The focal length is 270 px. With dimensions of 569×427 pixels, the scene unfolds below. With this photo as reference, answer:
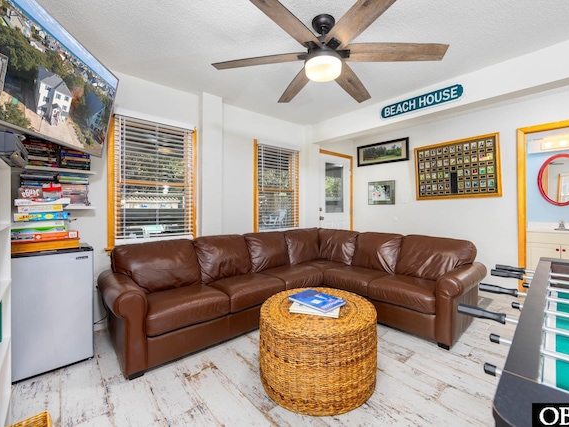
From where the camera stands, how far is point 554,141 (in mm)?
3867

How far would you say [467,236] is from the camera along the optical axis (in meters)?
3.77

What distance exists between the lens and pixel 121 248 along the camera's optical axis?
2.50 m

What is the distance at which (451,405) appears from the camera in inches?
61.1

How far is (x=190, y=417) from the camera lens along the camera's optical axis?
1.53 meters

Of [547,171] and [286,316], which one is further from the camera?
[547,171]

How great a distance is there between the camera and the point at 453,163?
380 cm

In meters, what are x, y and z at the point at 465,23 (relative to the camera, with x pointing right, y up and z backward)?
(1.39, 1.46, -2.02)

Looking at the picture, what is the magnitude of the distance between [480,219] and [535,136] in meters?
1.62

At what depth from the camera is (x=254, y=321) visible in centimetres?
249

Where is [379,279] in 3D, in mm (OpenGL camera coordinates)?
(956, -662, -2660)

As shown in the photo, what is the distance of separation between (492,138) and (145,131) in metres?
4.34

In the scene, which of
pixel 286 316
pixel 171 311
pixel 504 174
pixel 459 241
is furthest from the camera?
pixel 504 174

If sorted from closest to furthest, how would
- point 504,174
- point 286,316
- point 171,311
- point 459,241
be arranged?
1. point 286,316
2. point 171,311
3. point 459,241
4. point 504,174

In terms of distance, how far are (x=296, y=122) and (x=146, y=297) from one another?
11.2ft

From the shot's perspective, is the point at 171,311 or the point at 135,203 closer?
the point at 171,311

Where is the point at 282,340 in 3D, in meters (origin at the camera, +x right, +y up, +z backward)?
(-0.01, -0.73, -1.54)

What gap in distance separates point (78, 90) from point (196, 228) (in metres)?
1.83

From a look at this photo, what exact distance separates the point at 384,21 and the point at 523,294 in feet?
6.56

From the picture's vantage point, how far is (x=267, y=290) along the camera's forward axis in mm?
2545

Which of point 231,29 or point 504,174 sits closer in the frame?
point 231,29

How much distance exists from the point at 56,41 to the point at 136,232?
1829 mm

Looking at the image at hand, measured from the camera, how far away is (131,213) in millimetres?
2964
